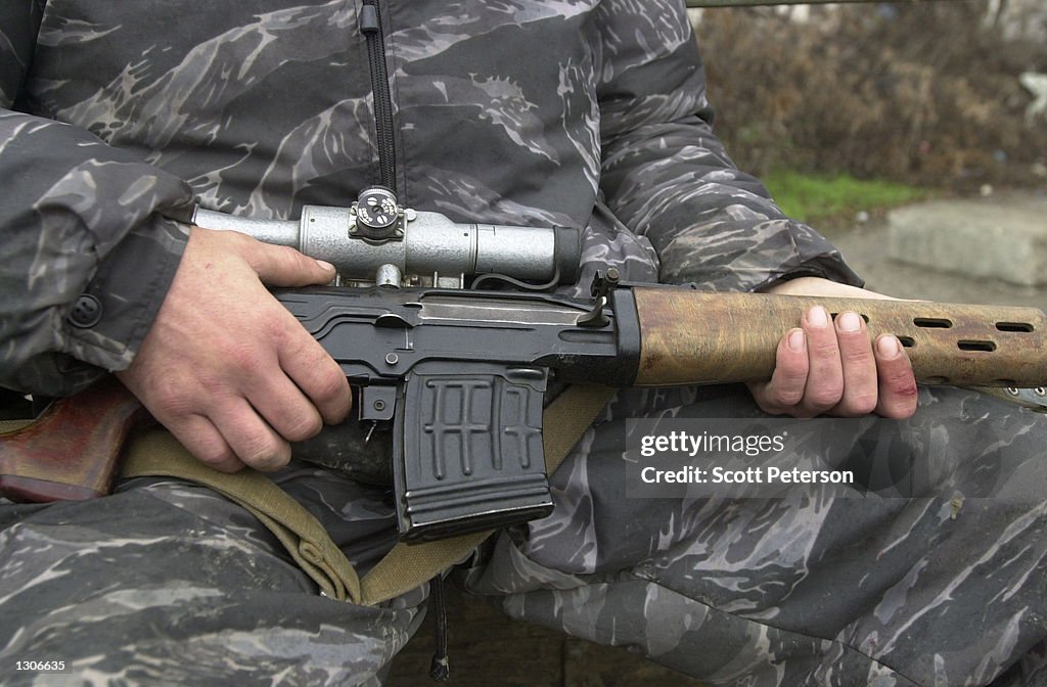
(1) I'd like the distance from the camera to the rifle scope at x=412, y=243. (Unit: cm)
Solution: 81.0 cm.
